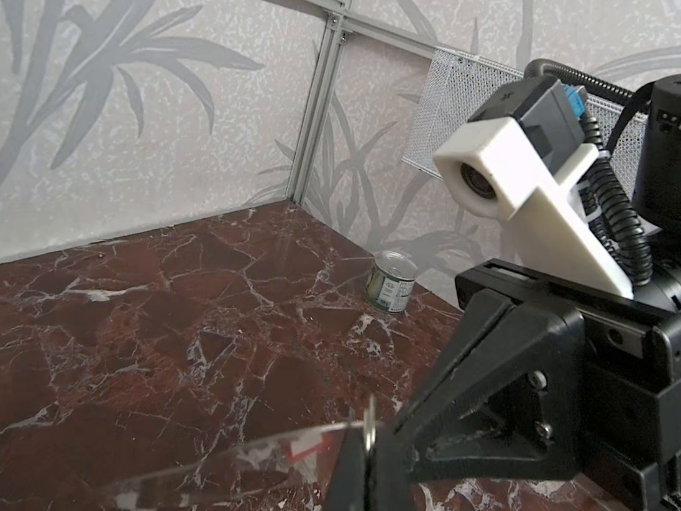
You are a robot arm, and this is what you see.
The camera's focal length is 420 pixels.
how far is it the spot at [384, 179] to the spot at [418, 224]
In inches, please. A rough figure will do. Answer in JSON.
Answer:
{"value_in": 4}
Does the spot at [299, 451] lie farther from the camera than the spot at [530, 423]? Answer in JSON.
Answer:
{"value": true}
Tell which is farther away: the spot at [177, 445] or the spot at [608, 66]. Answer in JSON.
Answer:
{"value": "spot at [608, 66]"}
How far back from the lens is the spot at [401, 262] (inches)? A rough figure will do. Answer in JSON.
Answer:
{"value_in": 27}
please estimate depth for the spot at [418, 224]
In inches, please. A rough figure will do. Answer in JSON.
Answer:
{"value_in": 33}
What is the distance between the spot at [299, 451] and the spot at [608, 66], measured point to point (inches)? A rough figure will do. Answer in JSON.
Answer:
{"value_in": 26}
what is distance between the spot at [530, 423] and the spot at [401, 262]
In inches, please. A rough figure will do. Answer in JSON.
Answer:
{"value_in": 20}
i need the depth for the spot at [384, 179]
In inches, please. A rough figure will do. Answer in JSON.
Answer:
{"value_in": 33}
